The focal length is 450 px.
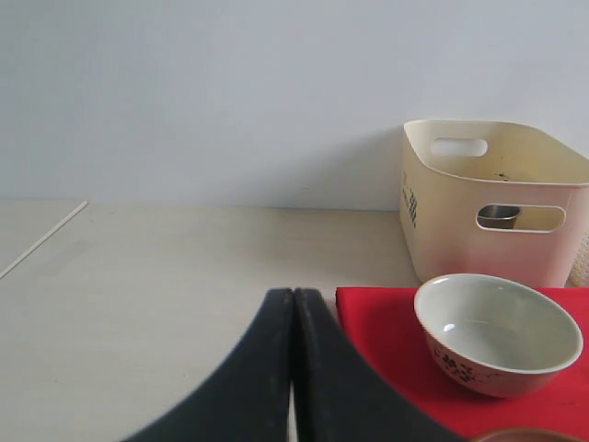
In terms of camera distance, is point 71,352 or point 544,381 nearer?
point 544,381

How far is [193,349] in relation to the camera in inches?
16.09

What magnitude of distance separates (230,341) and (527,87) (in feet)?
1.529

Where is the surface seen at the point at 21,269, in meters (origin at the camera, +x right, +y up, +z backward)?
(-0.310, -0.078, -0.524)

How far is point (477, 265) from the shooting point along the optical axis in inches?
17.90

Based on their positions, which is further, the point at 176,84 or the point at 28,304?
the point at 176,84

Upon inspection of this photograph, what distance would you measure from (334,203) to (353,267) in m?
0.147

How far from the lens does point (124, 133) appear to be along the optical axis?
623mm

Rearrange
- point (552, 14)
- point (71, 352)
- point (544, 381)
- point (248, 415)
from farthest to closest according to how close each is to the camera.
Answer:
point (552, 14) > point (71, 352) > point (544, 381) > point (248, 415)

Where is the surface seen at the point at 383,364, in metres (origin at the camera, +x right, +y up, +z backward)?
(0.074, -0.134, -0.375)

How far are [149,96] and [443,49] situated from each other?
1.229ft

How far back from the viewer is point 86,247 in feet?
1.861

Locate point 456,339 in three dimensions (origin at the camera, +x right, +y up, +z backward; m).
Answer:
(0.140, -0.118, -0.389)

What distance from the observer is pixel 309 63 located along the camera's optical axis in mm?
566

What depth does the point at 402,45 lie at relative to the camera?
551 millimetres

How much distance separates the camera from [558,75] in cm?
56.0

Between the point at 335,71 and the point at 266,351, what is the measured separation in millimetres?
524

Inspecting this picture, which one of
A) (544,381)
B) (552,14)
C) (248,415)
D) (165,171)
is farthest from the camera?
(165,171)

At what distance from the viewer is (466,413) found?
1.107ft

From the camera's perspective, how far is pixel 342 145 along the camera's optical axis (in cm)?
61.5

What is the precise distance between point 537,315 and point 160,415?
1.010ft

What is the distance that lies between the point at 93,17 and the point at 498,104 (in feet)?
1.681

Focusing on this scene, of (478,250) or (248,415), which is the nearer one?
(248,415)
